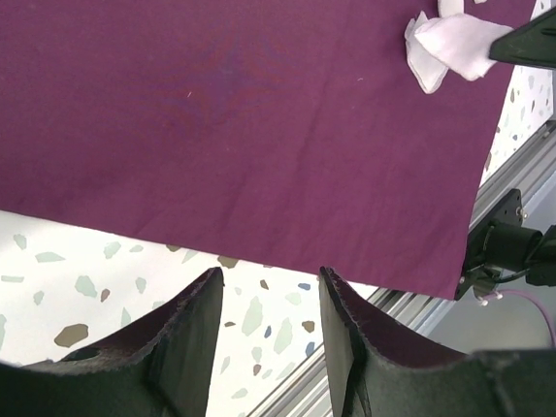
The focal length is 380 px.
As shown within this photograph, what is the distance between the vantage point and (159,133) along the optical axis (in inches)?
9.75

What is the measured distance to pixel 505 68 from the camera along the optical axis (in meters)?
0.481

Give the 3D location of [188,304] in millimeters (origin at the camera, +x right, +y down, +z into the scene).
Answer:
(-24, 26, 103)

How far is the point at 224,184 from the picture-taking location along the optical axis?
281 mm

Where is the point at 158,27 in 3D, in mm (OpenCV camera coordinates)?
(-74, -112, 235)

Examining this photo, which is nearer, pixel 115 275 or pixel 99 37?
pixel 99 37

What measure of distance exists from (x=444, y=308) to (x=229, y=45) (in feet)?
1.425

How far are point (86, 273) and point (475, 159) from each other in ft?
1.510

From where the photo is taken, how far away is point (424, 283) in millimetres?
460

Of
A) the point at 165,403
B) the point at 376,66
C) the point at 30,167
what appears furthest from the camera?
the point at 376,66

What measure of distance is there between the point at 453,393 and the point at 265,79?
273mm

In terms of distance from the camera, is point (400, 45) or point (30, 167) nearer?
point (30, 167)

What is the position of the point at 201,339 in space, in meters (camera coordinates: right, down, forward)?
(-0.021, 0.036, 0.104)

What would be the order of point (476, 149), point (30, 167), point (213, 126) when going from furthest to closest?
point (476, 149) > point (213, 126) > point (30, 167)

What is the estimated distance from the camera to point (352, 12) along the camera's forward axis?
31.9cm

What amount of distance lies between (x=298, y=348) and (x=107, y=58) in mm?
289

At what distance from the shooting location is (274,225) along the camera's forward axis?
314mm

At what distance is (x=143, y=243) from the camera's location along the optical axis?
0.257m

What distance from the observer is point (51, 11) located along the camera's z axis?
204 mm

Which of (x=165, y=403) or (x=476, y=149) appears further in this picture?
(x=476, y=149)

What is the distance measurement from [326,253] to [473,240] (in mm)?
265

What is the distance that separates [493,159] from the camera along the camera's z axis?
513 millimetres

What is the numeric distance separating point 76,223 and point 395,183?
0.976 ft
